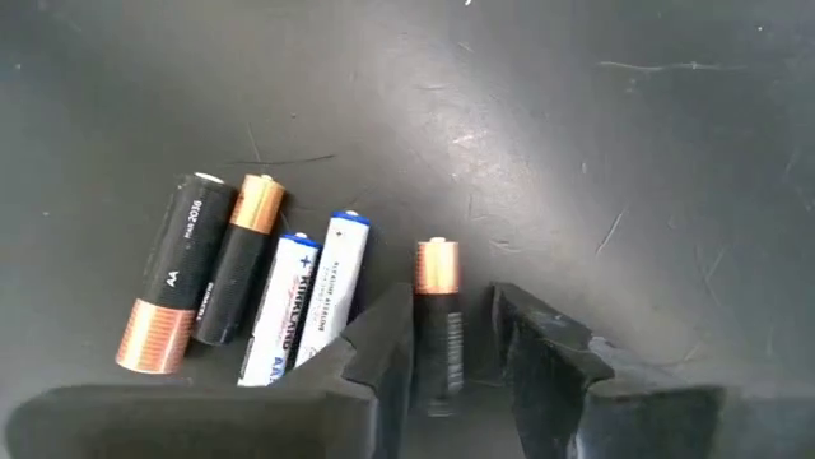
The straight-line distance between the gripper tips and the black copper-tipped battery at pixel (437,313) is 0.007 metres.
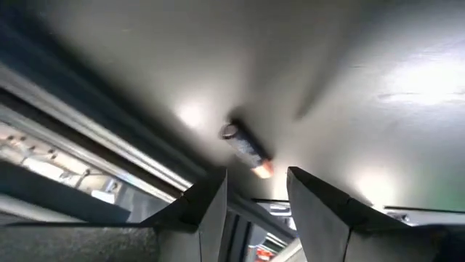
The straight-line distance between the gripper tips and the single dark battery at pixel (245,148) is 0.014 metres.
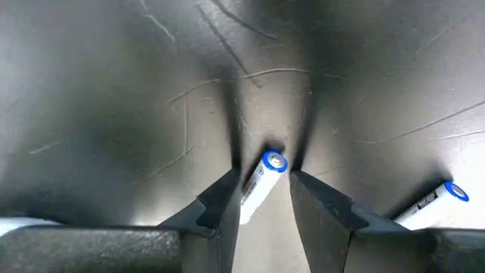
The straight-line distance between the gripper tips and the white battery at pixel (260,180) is 0.007 metres.
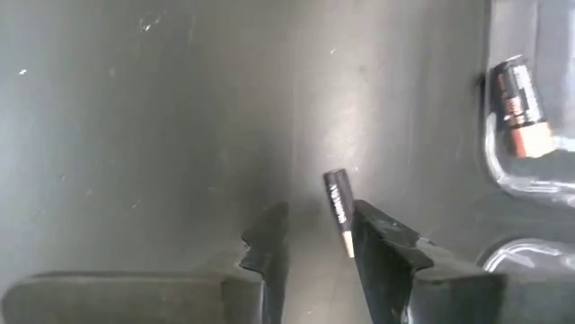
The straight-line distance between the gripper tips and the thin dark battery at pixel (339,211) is 0.045 metres.
